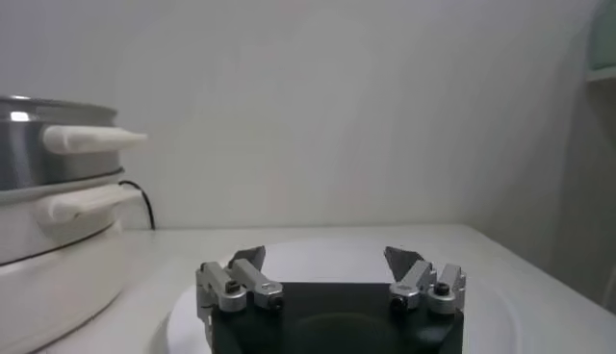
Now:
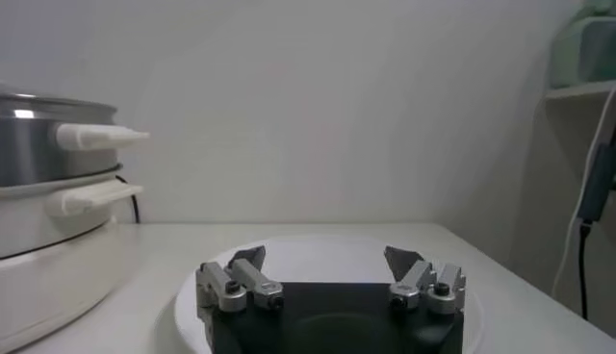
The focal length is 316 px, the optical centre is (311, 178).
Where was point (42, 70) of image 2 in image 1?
[58, 80]
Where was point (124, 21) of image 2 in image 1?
[133, 27]
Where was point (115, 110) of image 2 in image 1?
[114, 112]
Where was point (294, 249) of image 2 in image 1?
[304, 254]
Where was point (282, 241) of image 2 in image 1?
[288, 244]
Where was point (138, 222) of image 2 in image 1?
[152, 228]
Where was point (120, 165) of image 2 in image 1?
[122, 169]
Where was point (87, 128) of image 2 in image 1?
[74, 130]
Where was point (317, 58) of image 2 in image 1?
[327, 52]
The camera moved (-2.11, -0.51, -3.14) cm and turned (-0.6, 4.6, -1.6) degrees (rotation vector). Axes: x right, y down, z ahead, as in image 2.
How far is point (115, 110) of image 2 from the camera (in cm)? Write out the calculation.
Match in image 1: (114, 112)
Lens distortion: small
With the camera's turn undone = (114, 112) rotated by (0.6, -4.6, 1.6) degrees = (78, 99)
Disparity in x = 78 − 115 = -37 px
Pixels from centre = 78 − 311 = -233 px
Depth = (focal length × move right − pixels from centre × move ahead) / disparity = (316 × (-2.11) − (-233) × (-3.14)) / (-37) = (-666.76 − 731.62) / (-37) = -1398.38 / (-37) = 37.8 cm
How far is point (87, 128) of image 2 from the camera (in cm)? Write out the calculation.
Match in image 1: (74, 130)
Lens distortion: small
With the camera's turn undone = (74, 130) rotated by (0.6, -4.6, 1.6) degrees = (33, 116)
Disparity in x = 33 − 87 = -54 px
Pixels from centre = 33 − 311 = -278 px
Depth = (focal length × move right − pixels from centre × move ahead) / disparity = (316 × (-2.11) − (-278) × (-3.14)) / (-54) = (-666.76 − 872.92) / (-54) = -1539.68 / (-54) = 28.5 cm
